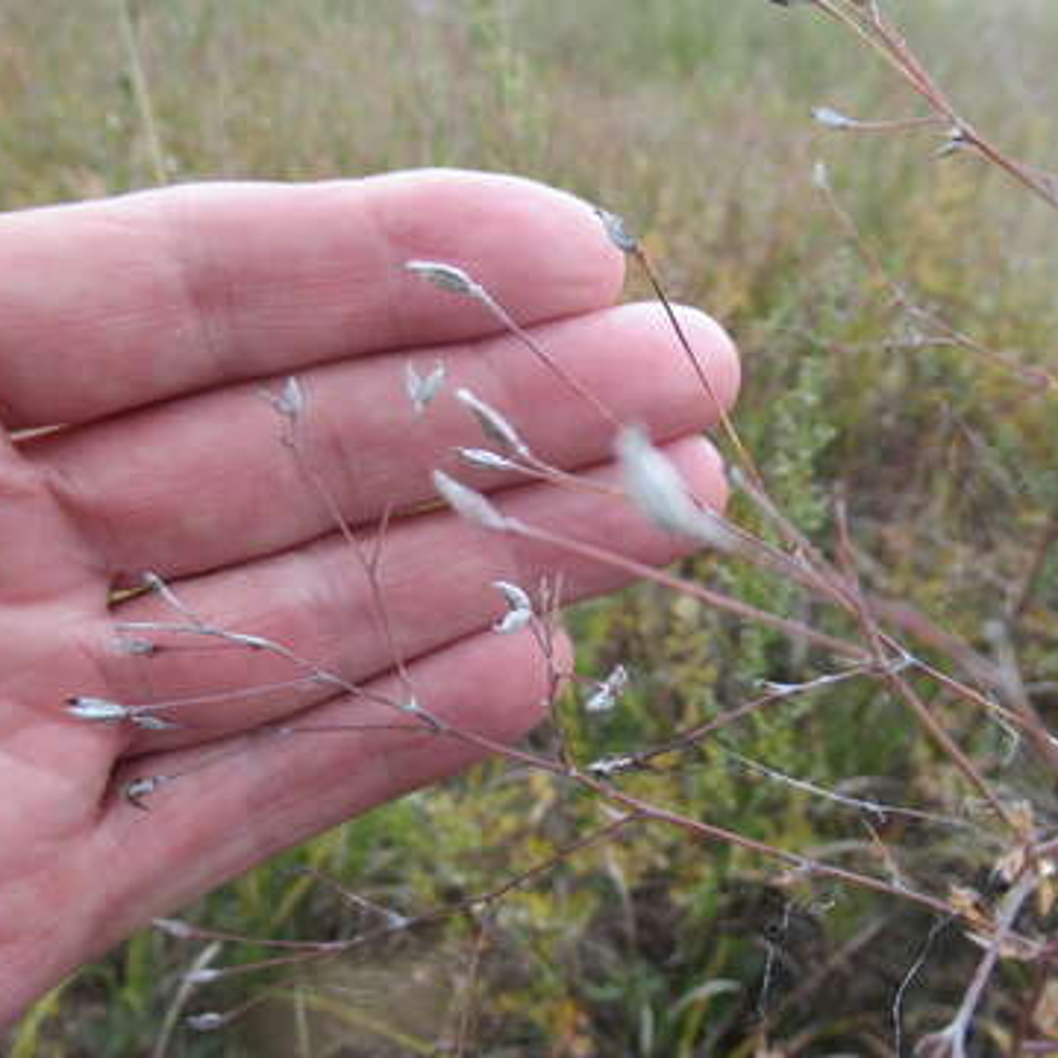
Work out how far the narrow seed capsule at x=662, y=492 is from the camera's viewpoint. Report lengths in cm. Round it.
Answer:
I'd say 13 cm.
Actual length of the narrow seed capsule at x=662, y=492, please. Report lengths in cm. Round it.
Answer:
Maybe 1 cm.
